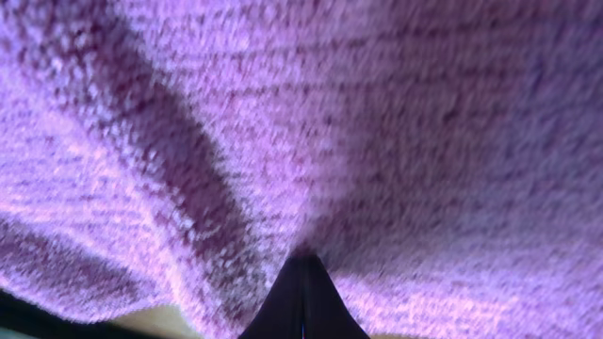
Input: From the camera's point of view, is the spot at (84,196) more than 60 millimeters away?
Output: Yep.
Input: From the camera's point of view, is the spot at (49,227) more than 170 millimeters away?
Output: Nope.
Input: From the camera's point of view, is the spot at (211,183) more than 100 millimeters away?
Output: Nope.
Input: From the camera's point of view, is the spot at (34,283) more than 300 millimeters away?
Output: Nope.
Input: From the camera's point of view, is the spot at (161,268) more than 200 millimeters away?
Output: Nope.
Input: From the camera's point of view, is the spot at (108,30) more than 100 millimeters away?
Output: Nope.
